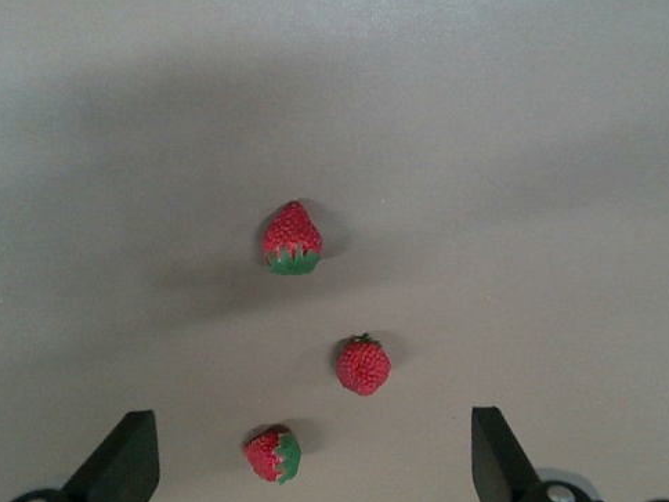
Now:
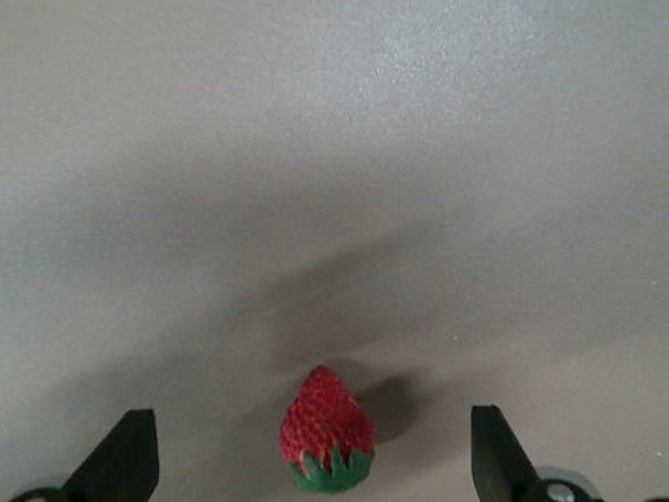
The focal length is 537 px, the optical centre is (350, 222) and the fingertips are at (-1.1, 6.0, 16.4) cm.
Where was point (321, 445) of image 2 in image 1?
[291, 243]
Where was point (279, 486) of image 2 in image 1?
[256, 283]
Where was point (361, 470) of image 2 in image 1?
[312, 262]
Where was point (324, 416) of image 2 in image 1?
[294, 227]
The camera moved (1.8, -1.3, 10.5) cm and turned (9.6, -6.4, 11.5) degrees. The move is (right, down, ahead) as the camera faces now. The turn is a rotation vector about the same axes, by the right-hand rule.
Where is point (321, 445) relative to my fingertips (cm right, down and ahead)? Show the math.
In image 1: (291, 243)
Lens distortion: small
Corrected for the turn = (291, 243) rotated by (-9.6, 6.4, -11.5) degrees = (365, 339)
Disparity in y = 339 − 445 = -106 px
Pixels from centre = 339 − 222 = 117 px
Depth = (focal length × move down − pixels from centre × move ahead) ÷ disparity = (537 × (-1.3) − 117 × 10.5) ÷ (-106) = (-698.1 − 1228.5) ÷ (-106) = -1926.6 ÷ (-106) = 18.2 cm
Right of the camera = (x − centre x) × depth ÷ focal length = (321 − 350) × 18.2 ÷ 537 = -1.0 cm
Down from the camera = (y − centre y) × depth ÷ focal length = (445 − 222) × 18.2 ÷ 537 = 7.6 cm
From the fingertips = (right, down, depth) − fingertips = (-1.0, 7.6, 18.2) − (-1.1, 6.0, 16.4) = (0.1, 1.6, 1.8) cm
Is that point where the fingertips would close? no
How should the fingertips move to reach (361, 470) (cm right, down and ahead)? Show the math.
In image 1: (312, 262)
Lens distortion: small
Corrected for the turn = (312, 262) rotated by (-9.6, 6.4, -11.5) degrees = (390, 355)
Disparity in y = 355 − 470 = -115 px
Pixels from centre = 355 − 222 = 133 px
Depth = (focal length × move down − pixels from centre × move ahead) ÷ disparity = (537 × (-1.3) − 133 × 10.5) ÷ (-115) = (-698.1 − 1396.5) ÷ (-115) = -2094.6 ÷ (-115) = 18.2 cm
Right of the camera = (x − centre x) × depth ÷ focal length = (361 − 350) × 18.2 ÷ 537 = 0.4 cm
Down from the camera = (y − centre y) × depth ÷ focal length = (470 − 222) × 18.2 ÷ 537 = 8.4 cm
From the fingertips = (right, down, depth) − fingertips = (0.4, 8.4, 18.2) − (-1.1, 6.0, 16.4) = (1.5, 2.4, 1.8) cm
Is that point where the fingertips would close? no
